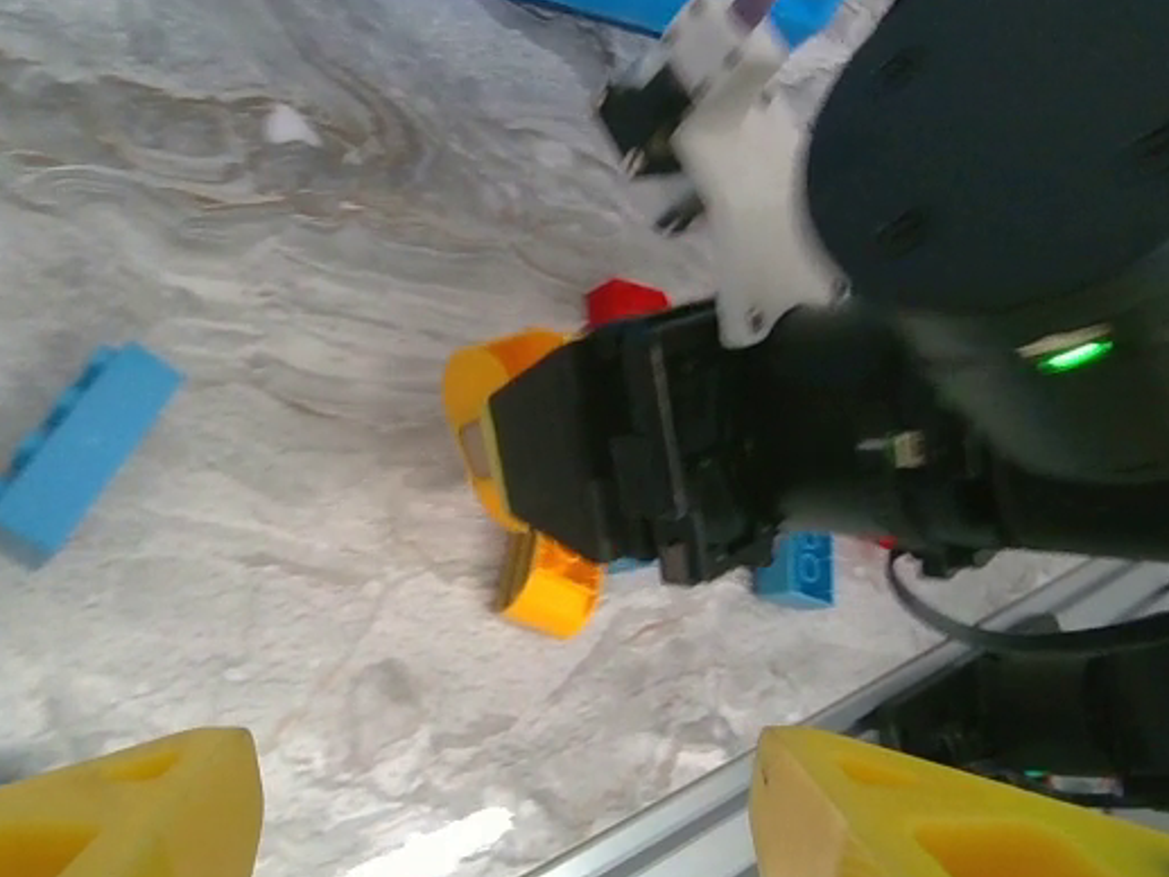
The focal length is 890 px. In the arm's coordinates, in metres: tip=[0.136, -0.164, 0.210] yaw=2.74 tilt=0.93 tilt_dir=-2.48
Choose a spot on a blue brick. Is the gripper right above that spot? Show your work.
Blue brick: at (794, 582)
Where the gripper would land: (115, 754)
Gap right in the picture ≈ 0.283 m
Gap up in the picture ≈ 0.076 m
Picture right, in the arm's axes = (cos(yaw), sin(yaw)) = (cos(2.74), sin(2.74)) = (-0.920, 0.391)
Picture up, in the arm's axes = (-sin(yaw), cos(yaw)) = (-0.391, -0.920)
Move = gap right × picture right + gap up × picture up = 0.283 × (-0.920, 0.391) + 0.076 × (-0.391, -0.920) = (-0.290, 0.041) m
Target = tip + move = (0.136, -0.164) + (-0.290, 0.041) = (-0.154, -0.123) m
Length of the move = √((-0.290)² + 0.041²) = 0.293 m
Lined up (within 0.02 m)? 0.293 ≥ 0.02, so no
